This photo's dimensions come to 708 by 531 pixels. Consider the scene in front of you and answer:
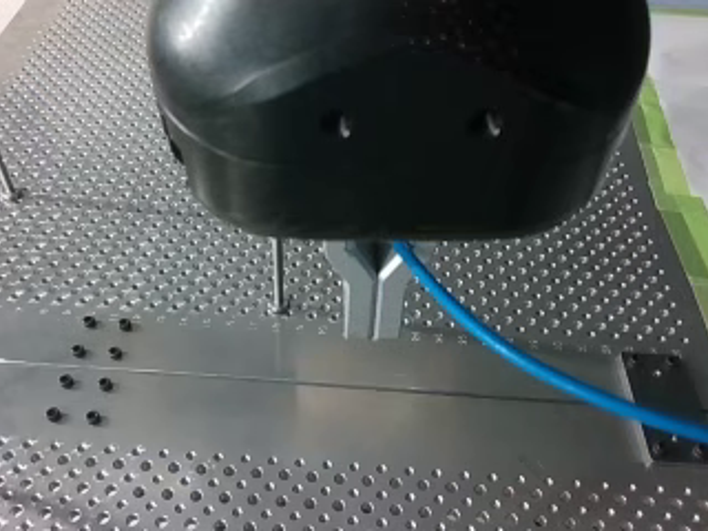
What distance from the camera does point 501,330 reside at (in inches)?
23.06

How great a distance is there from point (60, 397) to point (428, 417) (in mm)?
285

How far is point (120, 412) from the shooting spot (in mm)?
506

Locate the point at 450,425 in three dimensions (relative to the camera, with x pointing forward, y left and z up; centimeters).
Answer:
(51.8, -7.4, -12.3)

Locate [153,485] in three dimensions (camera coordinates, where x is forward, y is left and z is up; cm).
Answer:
(46.8, 14.2, -15.6)

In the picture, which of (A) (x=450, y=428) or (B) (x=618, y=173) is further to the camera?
(B) (x=618, y=173)

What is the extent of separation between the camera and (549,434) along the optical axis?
1.703ft

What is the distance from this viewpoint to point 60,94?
78.7cm

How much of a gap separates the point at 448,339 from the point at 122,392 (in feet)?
0.885

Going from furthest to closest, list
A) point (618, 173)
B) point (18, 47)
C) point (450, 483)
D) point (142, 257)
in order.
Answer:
point (18, 47) → point (618, 173) → point (142, 257) → point (450, 483)

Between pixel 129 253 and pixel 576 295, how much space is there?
0.412 m

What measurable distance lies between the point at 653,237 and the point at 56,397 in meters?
0.563

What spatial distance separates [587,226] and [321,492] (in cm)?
38.3

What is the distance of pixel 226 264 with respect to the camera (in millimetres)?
619

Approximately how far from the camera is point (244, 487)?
47.3 centimetres

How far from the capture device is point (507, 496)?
1.594ft

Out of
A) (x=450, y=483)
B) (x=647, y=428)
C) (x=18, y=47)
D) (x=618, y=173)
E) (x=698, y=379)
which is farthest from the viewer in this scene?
(x=18, y=47)

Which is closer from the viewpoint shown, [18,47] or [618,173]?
[618,173]

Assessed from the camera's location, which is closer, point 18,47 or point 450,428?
point 450,428

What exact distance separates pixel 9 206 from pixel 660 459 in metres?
0.617

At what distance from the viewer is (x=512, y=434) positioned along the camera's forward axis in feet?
1.695

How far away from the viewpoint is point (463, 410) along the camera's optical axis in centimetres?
52.8

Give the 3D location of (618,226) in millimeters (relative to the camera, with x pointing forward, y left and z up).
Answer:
(685, -262, 38)
